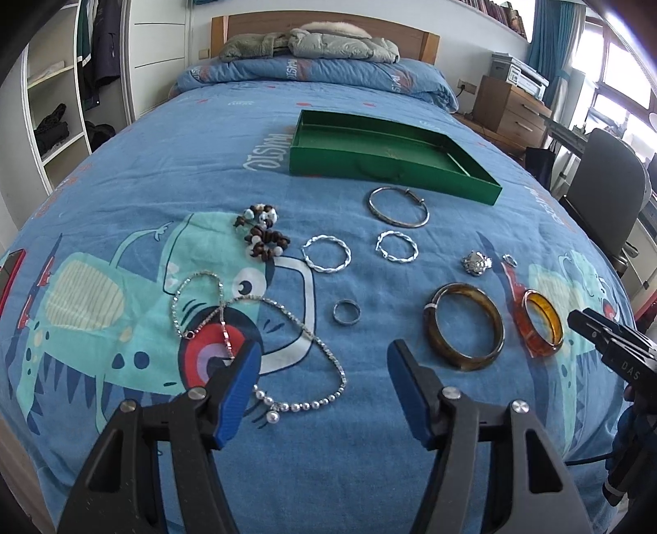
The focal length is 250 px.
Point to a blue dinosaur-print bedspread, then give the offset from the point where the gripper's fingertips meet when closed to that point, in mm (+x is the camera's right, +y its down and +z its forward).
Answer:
[134,172], offset (-303, -201, 160)

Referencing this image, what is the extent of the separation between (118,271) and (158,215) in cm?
7.8

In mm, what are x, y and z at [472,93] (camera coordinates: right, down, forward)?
(1181, -1470, 1357)

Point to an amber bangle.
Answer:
[542, 323]

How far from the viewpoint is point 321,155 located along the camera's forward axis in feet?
0.869

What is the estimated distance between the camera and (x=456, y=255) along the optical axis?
225 millimetres

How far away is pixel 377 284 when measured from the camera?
19.9 centimetres

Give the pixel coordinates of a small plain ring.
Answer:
(347, 311)

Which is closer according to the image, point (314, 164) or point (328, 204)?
point (328, 204)

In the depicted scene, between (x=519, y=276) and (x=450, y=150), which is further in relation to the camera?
(x=450, y=150)

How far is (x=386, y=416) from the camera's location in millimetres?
136

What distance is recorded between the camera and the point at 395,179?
28.8 cm

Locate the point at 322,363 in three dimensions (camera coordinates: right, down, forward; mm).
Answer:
(-2, 56, 158)

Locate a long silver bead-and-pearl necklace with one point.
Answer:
(308, 333)

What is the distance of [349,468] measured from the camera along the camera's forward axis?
4.57 inches

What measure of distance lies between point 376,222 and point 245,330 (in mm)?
160

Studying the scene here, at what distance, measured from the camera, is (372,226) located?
0.780 feet

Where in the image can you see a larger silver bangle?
(397, 207)

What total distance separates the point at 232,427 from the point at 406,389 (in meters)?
0.066

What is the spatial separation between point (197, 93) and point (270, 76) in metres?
0.401

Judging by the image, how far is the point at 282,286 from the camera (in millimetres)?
190

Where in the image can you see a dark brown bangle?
(464, 326)
